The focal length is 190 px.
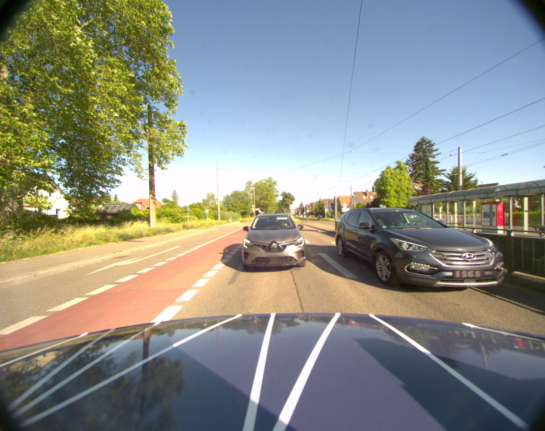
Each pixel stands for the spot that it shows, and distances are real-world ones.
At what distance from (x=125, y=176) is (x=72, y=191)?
631 centimetres

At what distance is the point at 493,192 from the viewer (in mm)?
11420

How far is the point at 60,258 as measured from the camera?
7609mm

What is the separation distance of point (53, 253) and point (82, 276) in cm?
386

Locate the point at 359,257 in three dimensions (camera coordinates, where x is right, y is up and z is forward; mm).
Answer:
(2309, -1060, 5116)

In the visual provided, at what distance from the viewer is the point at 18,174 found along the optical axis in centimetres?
828

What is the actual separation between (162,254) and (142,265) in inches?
79.8

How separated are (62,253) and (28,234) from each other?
140 inches

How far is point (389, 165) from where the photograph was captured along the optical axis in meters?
42.9

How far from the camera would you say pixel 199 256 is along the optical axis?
819 cm

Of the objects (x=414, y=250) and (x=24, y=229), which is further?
(x=24, y=229)

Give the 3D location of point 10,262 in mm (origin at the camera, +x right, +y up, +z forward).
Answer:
(-9037, -1543, 6570)

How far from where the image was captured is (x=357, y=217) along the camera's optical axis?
19.0 ft

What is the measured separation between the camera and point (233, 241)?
12.5 meters

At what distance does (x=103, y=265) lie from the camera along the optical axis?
708 cm

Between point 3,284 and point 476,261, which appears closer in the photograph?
point 476,261

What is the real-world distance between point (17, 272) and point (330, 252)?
1056 cm

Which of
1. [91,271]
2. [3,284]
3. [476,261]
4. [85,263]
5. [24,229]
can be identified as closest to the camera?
[476,261]

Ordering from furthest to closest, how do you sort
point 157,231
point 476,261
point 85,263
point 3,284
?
point 157,231 → point 85,263 → point 3,284 → point 476,261

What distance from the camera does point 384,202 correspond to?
41148 mm

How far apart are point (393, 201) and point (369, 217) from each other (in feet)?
135

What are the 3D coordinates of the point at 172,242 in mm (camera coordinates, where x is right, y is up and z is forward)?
(-6574, -1641, 12415)

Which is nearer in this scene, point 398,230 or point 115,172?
point 398,230
